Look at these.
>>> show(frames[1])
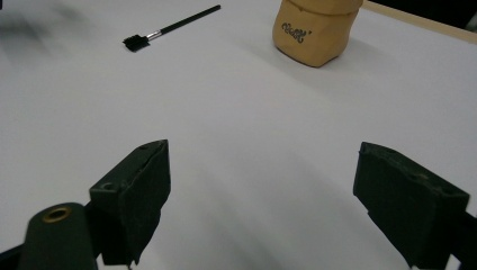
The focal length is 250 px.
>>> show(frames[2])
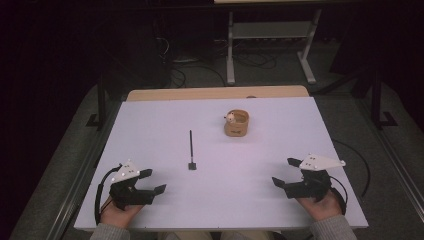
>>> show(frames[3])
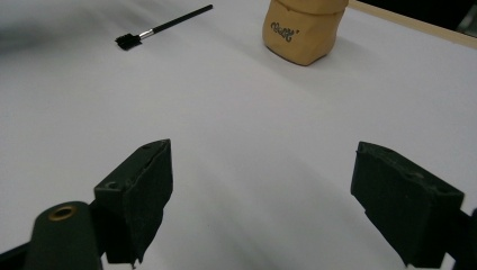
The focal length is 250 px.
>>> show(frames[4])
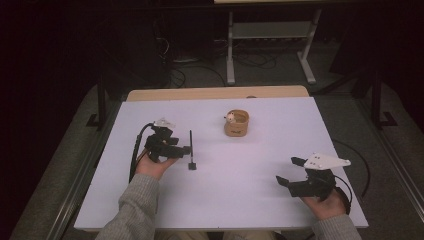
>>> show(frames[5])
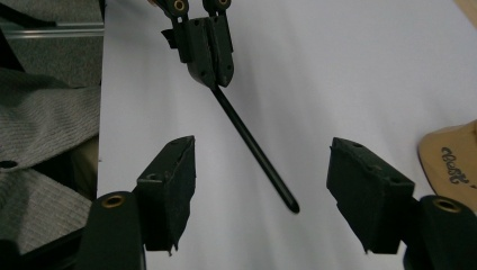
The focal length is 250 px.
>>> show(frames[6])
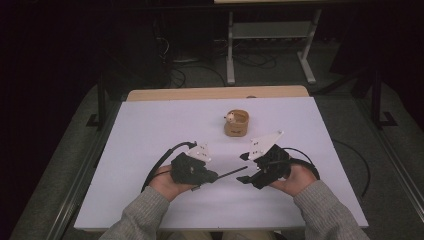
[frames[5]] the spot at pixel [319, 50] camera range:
29.9 centimeters
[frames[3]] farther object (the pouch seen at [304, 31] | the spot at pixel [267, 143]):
the pouch seen at [304, 31]
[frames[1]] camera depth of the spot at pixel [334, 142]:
20.2 centimeters
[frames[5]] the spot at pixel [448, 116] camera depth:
27.4 centimeters
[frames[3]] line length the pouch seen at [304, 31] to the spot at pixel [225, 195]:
18.4 centimeters
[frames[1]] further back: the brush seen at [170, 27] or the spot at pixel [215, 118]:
the brush seen at [170, 27]
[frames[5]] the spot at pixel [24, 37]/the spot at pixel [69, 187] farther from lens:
the spot at pixel [24, 37]
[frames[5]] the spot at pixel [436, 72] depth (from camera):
30.3 centimeters
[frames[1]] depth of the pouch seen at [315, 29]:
24.2 centimeters
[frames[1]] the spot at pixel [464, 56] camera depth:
28.9 centimeters
